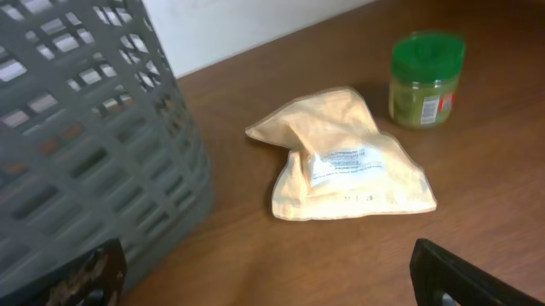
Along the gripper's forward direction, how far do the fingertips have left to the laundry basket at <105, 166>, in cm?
about 10.3 cm
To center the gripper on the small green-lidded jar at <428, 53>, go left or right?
right
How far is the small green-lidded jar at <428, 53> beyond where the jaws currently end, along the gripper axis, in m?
about 0.226 m
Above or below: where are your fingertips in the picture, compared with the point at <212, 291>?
above
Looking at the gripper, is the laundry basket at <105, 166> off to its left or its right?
left
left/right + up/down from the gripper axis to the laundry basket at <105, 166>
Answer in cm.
left: 11.9 cm and down: 2.0 cm
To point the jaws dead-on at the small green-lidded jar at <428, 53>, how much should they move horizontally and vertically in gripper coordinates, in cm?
right: 16.1 cm and up: 4.6 cm
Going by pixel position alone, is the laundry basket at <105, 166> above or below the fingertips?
above
